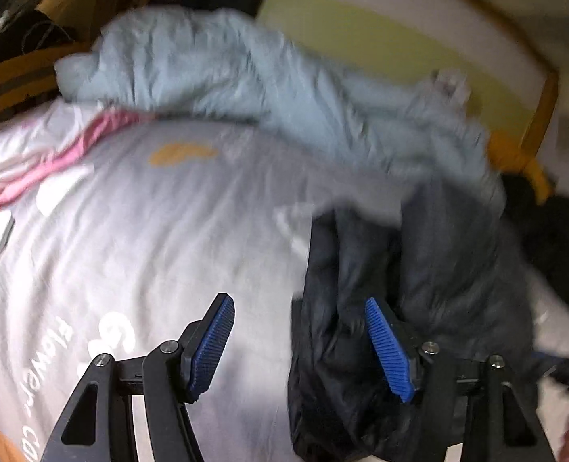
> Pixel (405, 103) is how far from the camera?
56.7 cm
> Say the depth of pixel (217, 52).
50.7 cm
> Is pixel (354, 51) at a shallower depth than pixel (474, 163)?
no
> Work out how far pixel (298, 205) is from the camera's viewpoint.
40.5 cm
